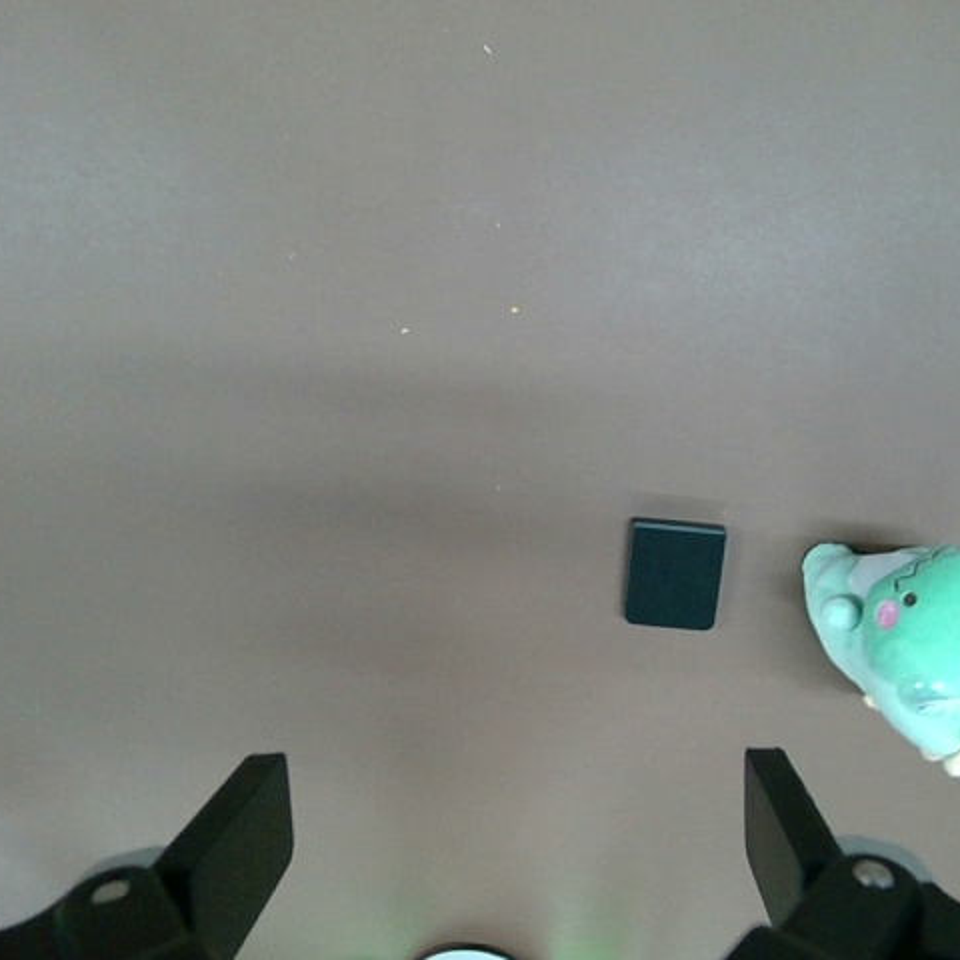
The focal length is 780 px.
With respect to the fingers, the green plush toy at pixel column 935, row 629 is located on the right.
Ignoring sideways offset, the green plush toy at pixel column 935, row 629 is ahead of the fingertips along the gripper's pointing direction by 26.3 centimetres.
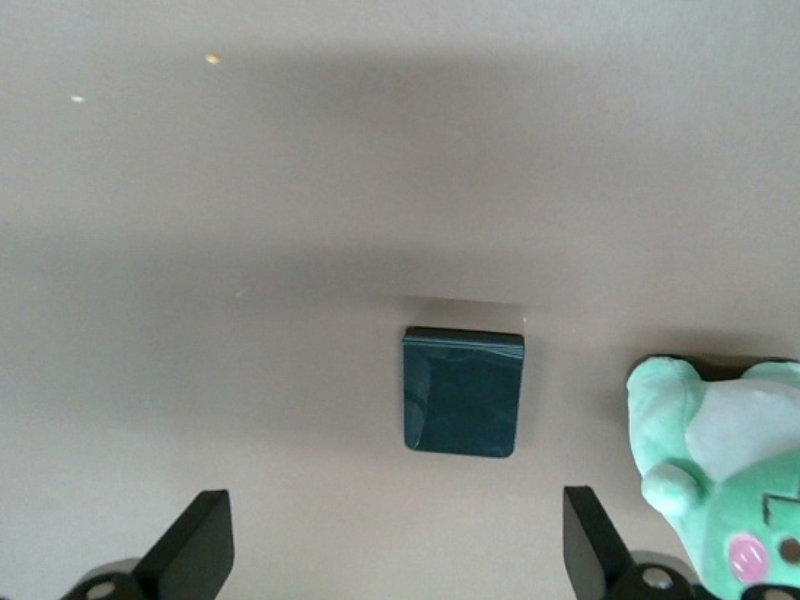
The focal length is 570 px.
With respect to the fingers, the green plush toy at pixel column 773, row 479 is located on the right.
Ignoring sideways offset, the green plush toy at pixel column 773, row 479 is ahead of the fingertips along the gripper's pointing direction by 3.7 centimetres.
